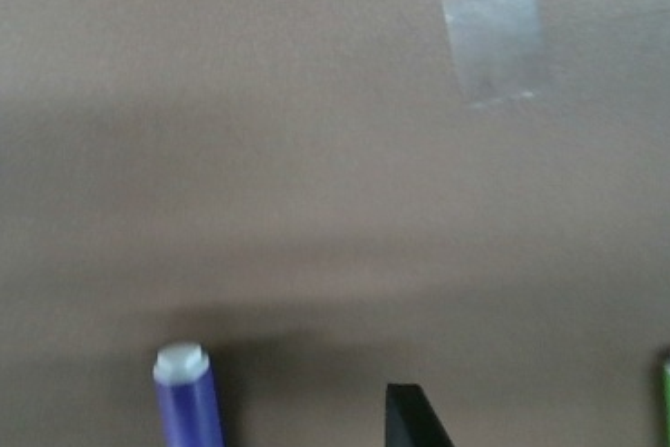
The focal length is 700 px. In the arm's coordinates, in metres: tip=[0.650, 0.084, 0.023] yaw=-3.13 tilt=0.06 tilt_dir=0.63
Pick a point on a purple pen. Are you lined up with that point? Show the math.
Purple pen: pixel (181, 373)
Spot straight below the gripper: (202, 349)
Offset right in the image ≈ -0.006 m
Offset up in the image ≈ -0.005 m
Image right, in the arm's axes = (cos(yaw), sin(yaw)) = (cos(-3.13), sin(-3.13)) = (-1.000, -0.012)
Image up, in the arm's axes = (-sin(yaw), cos(yaw)) = (0.012, -1.000)
Move = offset right × image right + offset up × image up = -0.006 × (-1.000, -0.012) + (-0.005) × (0.012, -1.000) = (0.006, 0.005) m
Goal = tip + move = (0.650, 0.084) + (0.006, 0.005) = (0.656, 0.089) m
Length of the move = √(0.006² + 0.005²) = 0.008 m
Lined up (within 0.02 m)? 0.008 < 0.02, so yes
